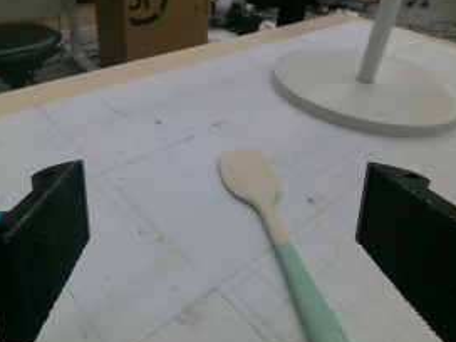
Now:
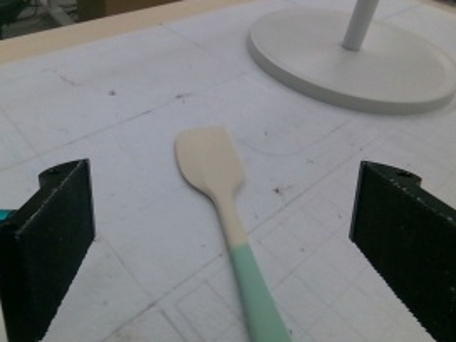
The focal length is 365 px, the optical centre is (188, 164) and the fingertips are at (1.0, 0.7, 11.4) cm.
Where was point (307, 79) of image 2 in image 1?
[329, 107]
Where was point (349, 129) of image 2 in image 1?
[369, 150]
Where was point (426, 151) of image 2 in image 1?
[441, 167]
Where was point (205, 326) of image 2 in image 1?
[260, 306]
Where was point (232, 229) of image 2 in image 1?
[275, 231]
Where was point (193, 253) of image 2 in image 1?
[243, 250]
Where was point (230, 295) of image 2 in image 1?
[279, 283]
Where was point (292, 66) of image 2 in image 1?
[314, 96]
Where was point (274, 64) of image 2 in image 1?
[297, 95]
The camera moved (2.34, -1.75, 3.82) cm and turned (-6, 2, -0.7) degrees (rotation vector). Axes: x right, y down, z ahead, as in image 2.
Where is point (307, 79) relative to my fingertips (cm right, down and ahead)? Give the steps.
Match in image 1: (329, 107)
Lens distortion: small, but the parallax is too slight for a reliable depth
Estimated depth ≈ 32.5 cm
Right of the camera = (x − centre x) × depth / focal length = (307 − 188) × 32.5 / 365 = 10.6 cm
Down from the camera = (y − centre y) × depth / focal length = (79 − 164) × 32.5 / 365 = -7.6 cm
Offset = (right, down, depth) − fingertips = (10.6, -7.6, 32.5) − (1.0, 0.7, 11.4) = (9.6, -8.3, 21.1) cm
Would closing now pinch that exact spot? no
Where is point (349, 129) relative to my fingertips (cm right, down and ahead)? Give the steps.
Match in image 1: (369, 150)
Lens distortion: small
Without the rotation = (369, 150) rotated by (6, -2, 0.7) degrees = (355, 114)
Parallax in y = 114 − 129 = -15 px
Pixels from centre = 114 − 164 = -50 px
Depth = (focal length × move down − pixels from centre × move ahead) / parallax = (365 × (-1.75) − (-50) × 3.82) / (-15) = (-638.75 − (-191)) / (-15) = -447.75 / (-15) = 29.9 cm
Right of the camera = (x − centre x) × depth / focal length = (349 − 188) × 29.9 / 365 = 13.2 cm
Down from the camera = (y − centre y) × depth / focal length = (129 − 164) × 29.9 / 365 = -2.9 cm
Offset = (right, down, depth) − fingertips = (13.2, -2.9, 29.9) − (1.0, 0.7, 11.4) = (12.2, -3.6, 18.5) cm
Would closing now pinch that exact spot? no
